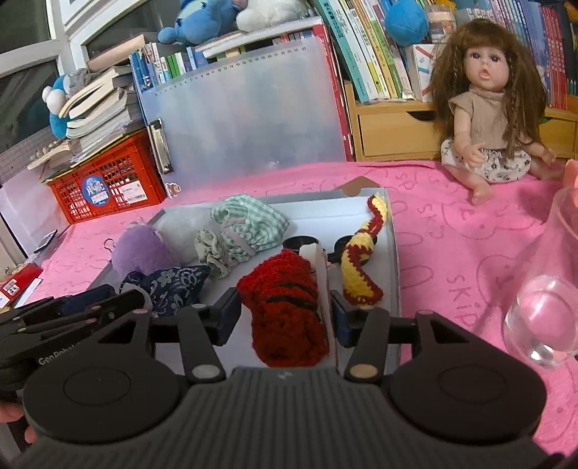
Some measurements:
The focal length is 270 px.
Judging from the image, how far is the tray at (394, 253) from the yellow-and-red knitted snake at (354, 270) in centimetres?
3.5 centimetres.

Tell me how far into the scene the spot at (395, 164) sits, measured from the camera. Measure in centimetres.
37.1 centimetres.

Which of the doll at (495, 119) and the tray at (394, 253) is at the front, depth-wise?
The tray.

Guess how far the yellow-and-red knitted snake at (354, 270) is from the lens. Measure in centimetres.
19.3 centimetres.

How far does the spot at (376, 378) lie from the point of view of this shot in centimetres?
5.4 centimetres.

What depth does the camera see the spot at (118, 306) at in centimetres?
17.1 centimetres.

Tell me the distance from the camera to the spot at (246, 234). Measure in centimetres.
24.7 centimetres.

